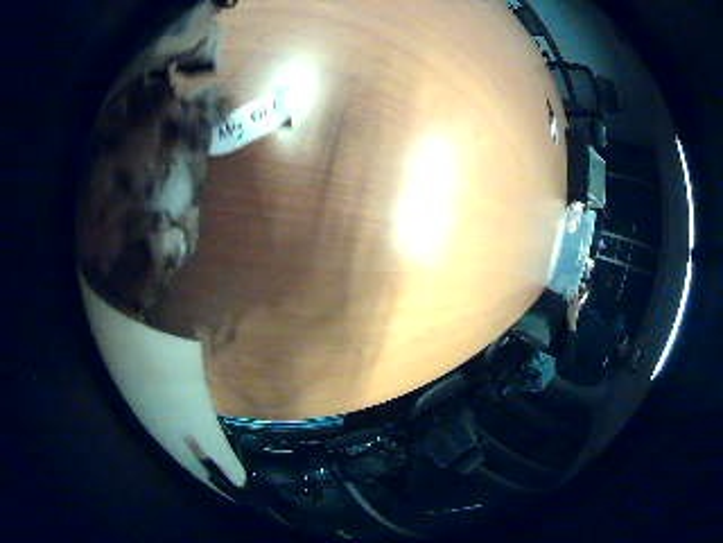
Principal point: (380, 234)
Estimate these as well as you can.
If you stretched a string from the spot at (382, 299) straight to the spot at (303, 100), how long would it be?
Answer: 14.4cm
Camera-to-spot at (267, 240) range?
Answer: 8.1cm
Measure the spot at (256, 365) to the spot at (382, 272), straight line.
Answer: 12.8cm
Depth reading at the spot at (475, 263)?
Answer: 18.3cm
